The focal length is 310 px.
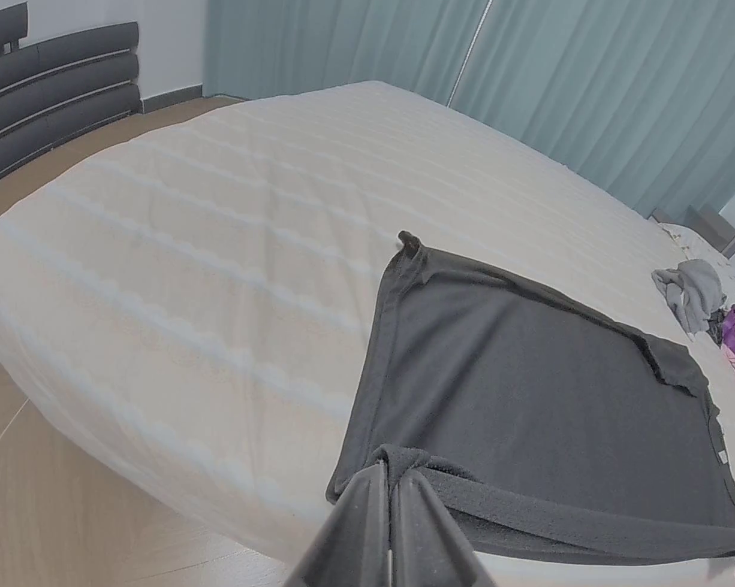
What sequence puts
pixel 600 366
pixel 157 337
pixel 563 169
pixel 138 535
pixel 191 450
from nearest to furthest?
pixel 191 450
pixel 157 337
pixel 600 366
pixel 138 535
pixel 563 169

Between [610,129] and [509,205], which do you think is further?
[610,129]

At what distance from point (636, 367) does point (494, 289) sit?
24.7cm

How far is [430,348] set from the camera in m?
0.277

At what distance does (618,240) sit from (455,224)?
60.4 cm

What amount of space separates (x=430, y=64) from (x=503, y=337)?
1592mm

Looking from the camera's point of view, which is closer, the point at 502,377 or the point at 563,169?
the point at 502,377

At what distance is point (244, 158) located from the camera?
443 mm

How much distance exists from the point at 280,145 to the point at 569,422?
568mm

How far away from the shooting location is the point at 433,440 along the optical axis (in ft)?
0.707

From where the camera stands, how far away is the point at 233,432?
19.3 centimetres

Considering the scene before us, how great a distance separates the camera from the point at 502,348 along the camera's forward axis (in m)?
0.298

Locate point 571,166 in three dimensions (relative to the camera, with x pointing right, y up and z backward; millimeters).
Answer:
(1074, 702, -1405)

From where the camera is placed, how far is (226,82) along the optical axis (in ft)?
5.933

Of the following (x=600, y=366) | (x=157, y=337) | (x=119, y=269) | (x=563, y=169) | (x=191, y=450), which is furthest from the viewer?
(x=563, y=169)

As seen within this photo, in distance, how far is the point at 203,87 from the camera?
186.4cm

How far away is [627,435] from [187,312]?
1.499 ft

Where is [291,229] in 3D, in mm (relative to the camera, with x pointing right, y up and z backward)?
(-86, 73, -348)

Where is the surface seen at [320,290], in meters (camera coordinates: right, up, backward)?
(-0.045, 0.003, -0.297)

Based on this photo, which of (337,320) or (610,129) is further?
(610,129)

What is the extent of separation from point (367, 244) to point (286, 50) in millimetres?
1891

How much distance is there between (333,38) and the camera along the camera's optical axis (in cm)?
143.6

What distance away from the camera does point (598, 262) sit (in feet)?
1.743
